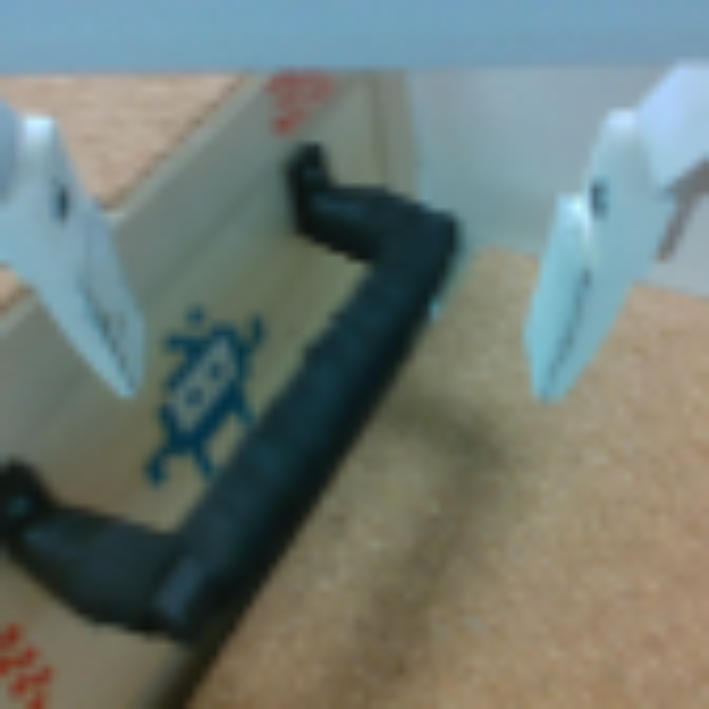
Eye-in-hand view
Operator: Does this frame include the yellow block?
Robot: No
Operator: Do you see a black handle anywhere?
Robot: Yes
